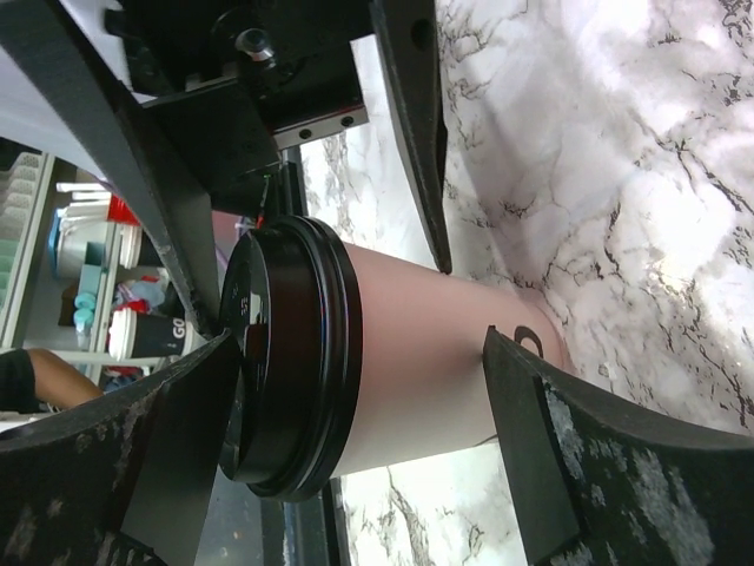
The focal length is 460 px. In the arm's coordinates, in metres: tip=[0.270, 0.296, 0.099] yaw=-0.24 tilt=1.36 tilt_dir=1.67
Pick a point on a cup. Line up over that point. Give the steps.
Cup: pixel (414, 354)
Going straight down, the gripper lands at: (361, 346)
Gap right in the picture ≈ 0.018 m
Gap up in the picture ≈ -0.004 m
Picture right, in the arm's axes = (cos(yaw), sin(yaw)) = (cos(-0.24), sin(-0.24)) = (0.971, -0.238)
Picture up, in the arm's axes = (-sin(yaw), cos(yaw)) = (0.238, 0.971)
Move = gap right × picture right + gap up × picture up = 0.018 × (0.971, -0.238) + (-0.004) × (0.238, 0.971) = (0.017, -0.008) m
Goal = tip + move = (0.270, 0.296) + (0.017, -0.008) = (0.287, 0.288) m
Length of the move = √(0.017² + (-0.008)²) = 0.019 m
Lined up already (within 0.02 m)? 0.019 < 0.02, so yes
